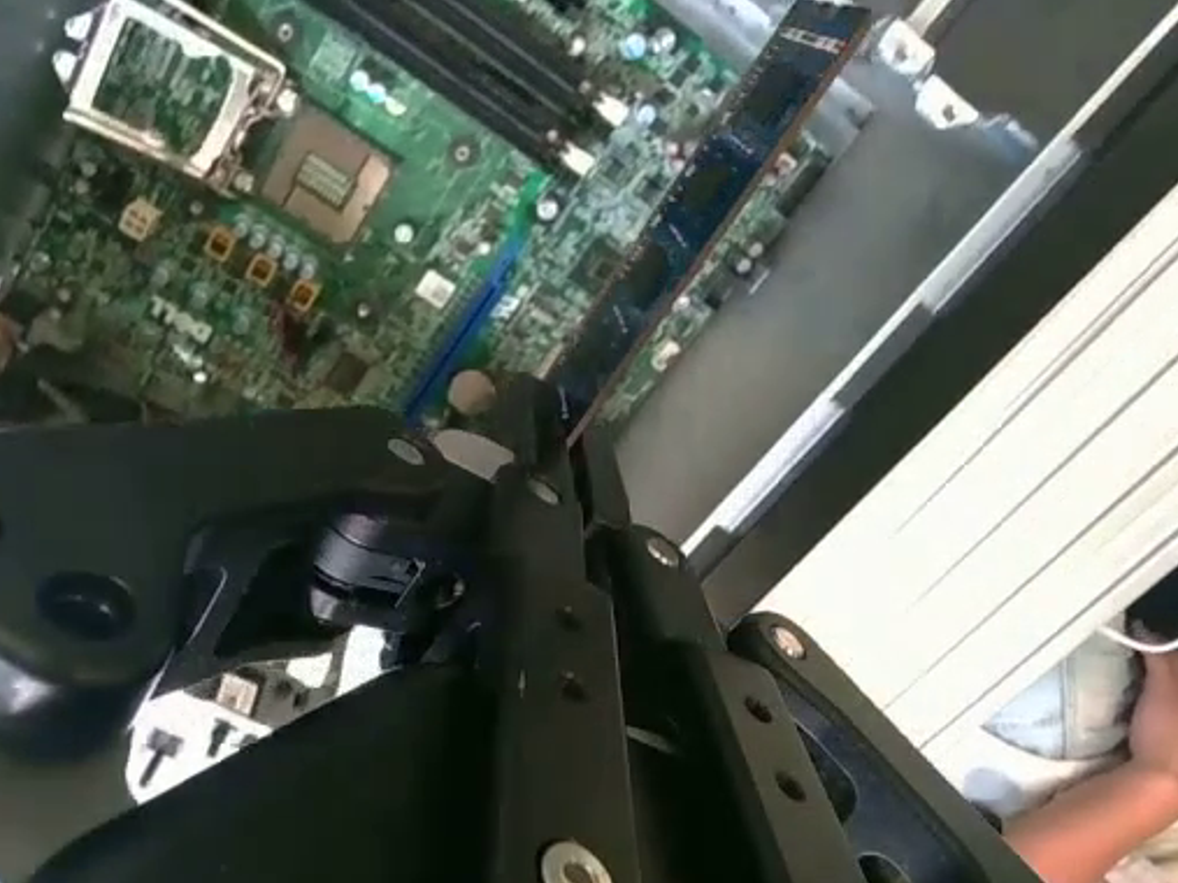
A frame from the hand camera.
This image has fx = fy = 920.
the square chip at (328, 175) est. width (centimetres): 4
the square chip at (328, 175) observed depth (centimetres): 35
